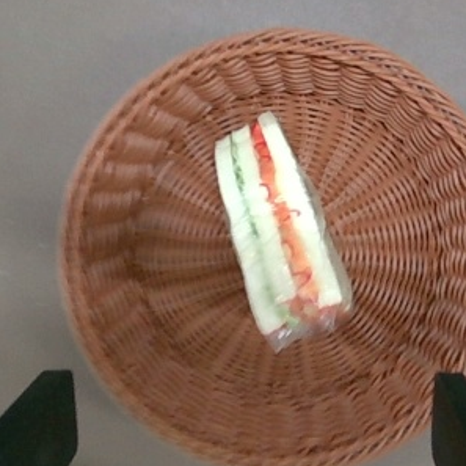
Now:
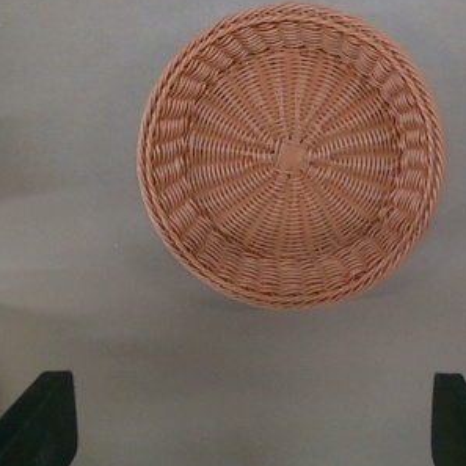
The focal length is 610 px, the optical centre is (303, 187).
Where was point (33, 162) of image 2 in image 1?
out of view
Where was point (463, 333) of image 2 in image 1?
out of view
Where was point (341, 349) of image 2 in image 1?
out of view
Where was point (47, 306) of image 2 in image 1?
out of view
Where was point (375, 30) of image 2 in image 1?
out of view
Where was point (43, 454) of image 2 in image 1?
on the gripper
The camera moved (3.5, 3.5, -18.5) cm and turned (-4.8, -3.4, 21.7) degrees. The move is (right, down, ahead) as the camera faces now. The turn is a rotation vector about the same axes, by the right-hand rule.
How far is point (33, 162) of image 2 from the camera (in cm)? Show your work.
Same point in image 1: out of view, so can't triangulate
Depth by eye ≈ 63.5 cm
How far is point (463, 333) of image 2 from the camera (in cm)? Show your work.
Same point in image 1: out of view, so can't triangulate
Depth by eye ≈ 66.4 cm
